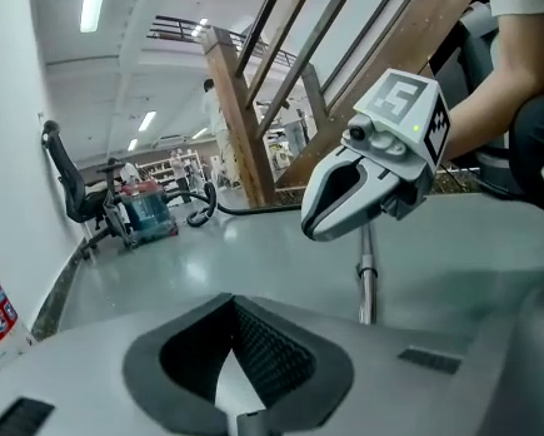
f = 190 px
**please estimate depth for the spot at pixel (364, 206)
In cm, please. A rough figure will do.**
Approx. 17 cm.

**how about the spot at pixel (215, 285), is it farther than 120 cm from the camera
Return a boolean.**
False

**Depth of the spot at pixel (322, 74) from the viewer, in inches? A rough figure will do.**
Approx. 77 in.

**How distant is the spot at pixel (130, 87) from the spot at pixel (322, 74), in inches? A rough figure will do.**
Approx. 143 in.

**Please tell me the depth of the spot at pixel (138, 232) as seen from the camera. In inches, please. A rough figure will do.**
Approx. 44 in.

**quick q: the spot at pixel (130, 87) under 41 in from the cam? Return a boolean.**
False

